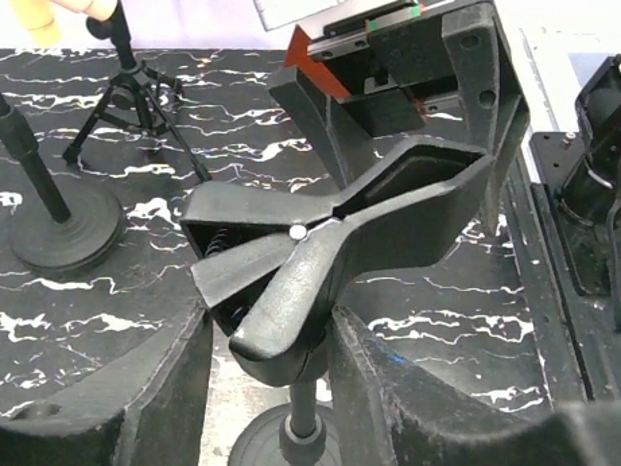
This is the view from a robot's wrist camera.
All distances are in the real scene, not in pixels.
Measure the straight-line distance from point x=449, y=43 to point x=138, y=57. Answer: 51.0 cm.
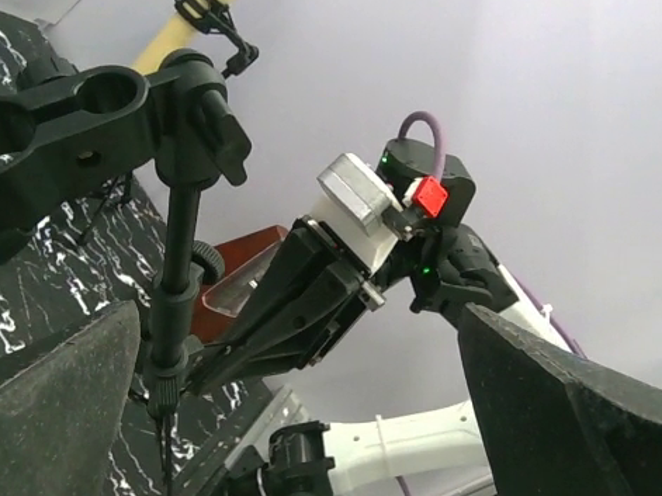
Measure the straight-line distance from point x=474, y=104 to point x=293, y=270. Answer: 54.7 cm.
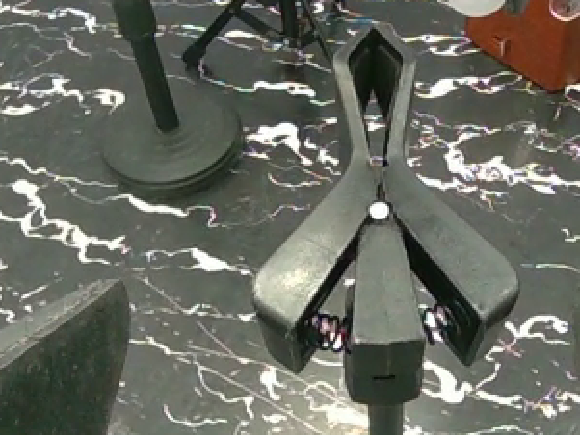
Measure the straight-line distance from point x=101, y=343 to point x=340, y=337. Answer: 4.5 cm.
